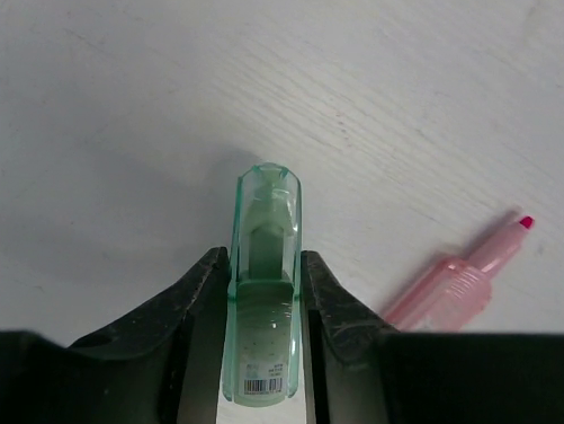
> Which lies at the greater depth: the translucent green highlighter located at (265, 208) or the translucent pink highlighter located at (458, 284)? Use a full sentence.
Of the pair the translucent green highlighter located at (265, 208) and the translucent pink highlighter located at (458, 284), the one farther out is the translucent pink highlighter.
> Tell me the distance between the camera and pixel (185, 267). [cm] Use a full sentence.
Looking through the camera, pixel (185, 267) is about 16.2 centimetres away.
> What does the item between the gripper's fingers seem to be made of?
It seems to be made of translucent plastic.
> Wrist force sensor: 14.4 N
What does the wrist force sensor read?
14.4 N
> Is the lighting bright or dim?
The lighting is fairly dim and grayish.
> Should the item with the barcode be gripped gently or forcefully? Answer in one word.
Gently
